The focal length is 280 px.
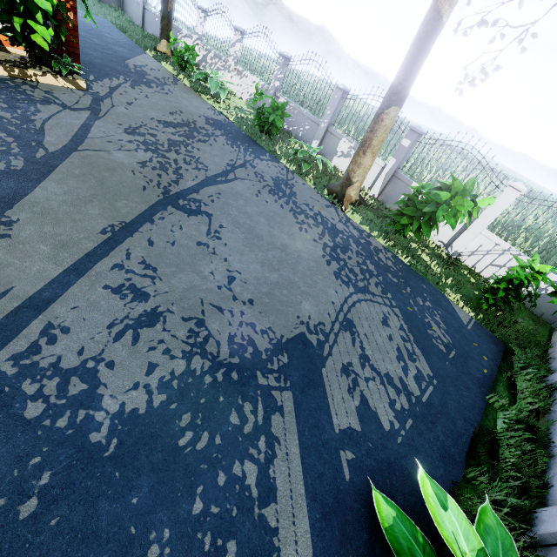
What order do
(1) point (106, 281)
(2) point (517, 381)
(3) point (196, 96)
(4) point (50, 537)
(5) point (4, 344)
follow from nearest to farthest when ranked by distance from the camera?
(4) point (50, 537) < (5) point (4, 344) < (1) point (106, 281) < (2) point (517, 381) < (3) point (196, 96)

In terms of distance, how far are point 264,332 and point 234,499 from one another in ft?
6.33

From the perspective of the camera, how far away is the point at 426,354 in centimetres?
498

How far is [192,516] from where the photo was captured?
231 centimetres

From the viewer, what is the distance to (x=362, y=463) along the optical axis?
3.16 metres

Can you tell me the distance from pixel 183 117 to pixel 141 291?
7.68 meters

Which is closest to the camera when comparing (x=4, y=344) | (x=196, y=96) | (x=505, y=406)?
(x=4, y=344)

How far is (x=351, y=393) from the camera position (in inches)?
149

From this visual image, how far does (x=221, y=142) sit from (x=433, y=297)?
7.55 metres

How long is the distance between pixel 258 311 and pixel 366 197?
7.33 m

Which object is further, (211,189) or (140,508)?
(211,189)

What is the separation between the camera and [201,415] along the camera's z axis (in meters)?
2.88

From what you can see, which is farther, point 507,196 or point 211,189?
point 507,196

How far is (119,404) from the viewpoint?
269 centimetres

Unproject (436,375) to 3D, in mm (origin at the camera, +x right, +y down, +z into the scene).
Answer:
(2659, 1633, 4688)

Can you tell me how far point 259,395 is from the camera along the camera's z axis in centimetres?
328

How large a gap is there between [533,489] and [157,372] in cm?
501

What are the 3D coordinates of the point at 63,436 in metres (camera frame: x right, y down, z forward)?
(-1.82, 1.34, 2.37)

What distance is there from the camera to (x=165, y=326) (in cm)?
346

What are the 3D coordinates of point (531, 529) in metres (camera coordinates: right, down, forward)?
(2.89, 2.87, 3.18)

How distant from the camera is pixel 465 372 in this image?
5047mm

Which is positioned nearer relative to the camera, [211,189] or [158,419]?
[158,419]

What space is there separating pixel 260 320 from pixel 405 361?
8.38ft
